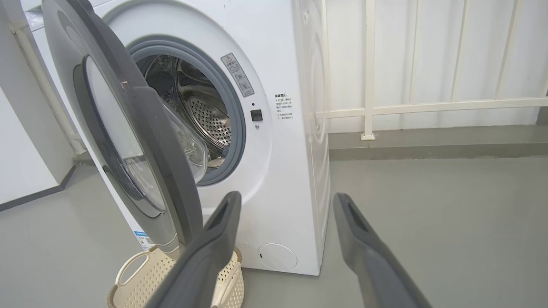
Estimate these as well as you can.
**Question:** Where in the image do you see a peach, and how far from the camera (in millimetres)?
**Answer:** I can't see the peach here.

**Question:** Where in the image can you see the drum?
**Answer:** column 208, row 117

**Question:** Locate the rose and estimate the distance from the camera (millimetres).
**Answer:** The camera can't see the rose from here.

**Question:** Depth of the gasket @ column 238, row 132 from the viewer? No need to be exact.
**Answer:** 477 millimeters.

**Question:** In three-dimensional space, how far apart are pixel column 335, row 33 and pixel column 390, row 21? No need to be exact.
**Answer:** 225 millimeters.

